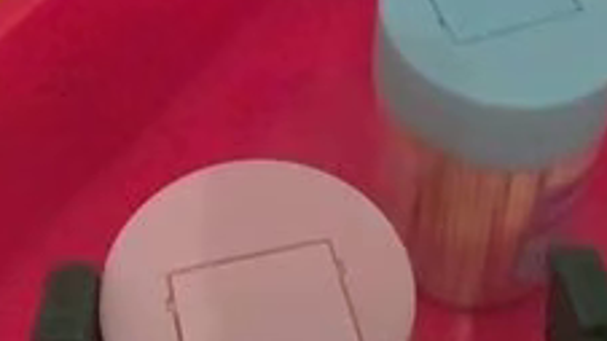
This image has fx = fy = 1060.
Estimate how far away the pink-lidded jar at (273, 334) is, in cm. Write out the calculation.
True span ≈ 4.6 cm
Opposite edges: (103, 334), (412, 334)
Apparent span = 412 − 103 = 309 px
Depth = focal length × true span ÷ apparent span = 1060 × 4.6 ÷ 309 = 15.8 cm
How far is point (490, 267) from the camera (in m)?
0.228
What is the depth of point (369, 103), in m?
0.285
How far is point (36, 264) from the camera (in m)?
0.256
